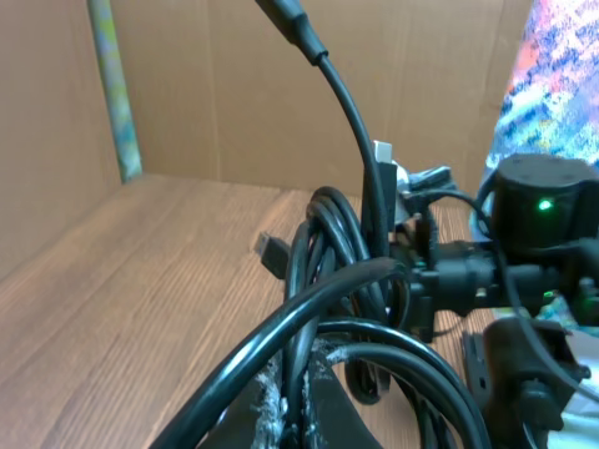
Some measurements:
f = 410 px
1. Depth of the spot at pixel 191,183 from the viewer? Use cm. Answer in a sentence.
From the lens, the spot at pixel 191,183 is about 99.9 cm away.
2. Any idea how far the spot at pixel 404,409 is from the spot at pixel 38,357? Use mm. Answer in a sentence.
The vector from the spot at pixel 404,409 to the spot at pixel 38,357 has a length of 490 mm.
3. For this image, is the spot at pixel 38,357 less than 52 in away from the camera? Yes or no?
yes
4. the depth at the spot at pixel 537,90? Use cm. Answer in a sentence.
Along the camera's viewing axis, the spot at pixel 537,90 is 78.7 cm out.
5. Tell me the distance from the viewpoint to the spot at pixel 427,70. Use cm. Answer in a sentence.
The range from the camera to the spot at pixel 427,70 is 78.3 cm.
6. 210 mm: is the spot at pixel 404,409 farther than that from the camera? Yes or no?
yes
